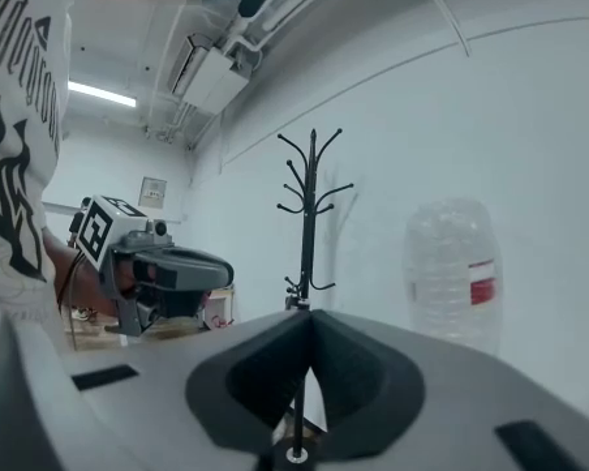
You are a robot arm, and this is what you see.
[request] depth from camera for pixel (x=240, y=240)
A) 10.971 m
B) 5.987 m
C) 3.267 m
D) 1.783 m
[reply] D) 1.783 m
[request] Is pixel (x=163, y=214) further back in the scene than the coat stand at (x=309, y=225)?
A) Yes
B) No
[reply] A) Yes
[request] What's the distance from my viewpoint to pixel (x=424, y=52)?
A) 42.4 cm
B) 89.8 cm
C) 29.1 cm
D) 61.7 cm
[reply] D) 61.7 cm
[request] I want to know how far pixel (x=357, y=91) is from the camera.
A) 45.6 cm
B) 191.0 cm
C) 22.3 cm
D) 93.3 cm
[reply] D) 93.3 cm
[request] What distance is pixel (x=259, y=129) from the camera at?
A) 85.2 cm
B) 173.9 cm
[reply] B) 173.9 cm
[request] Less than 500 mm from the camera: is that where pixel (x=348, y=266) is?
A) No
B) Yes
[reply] A) No
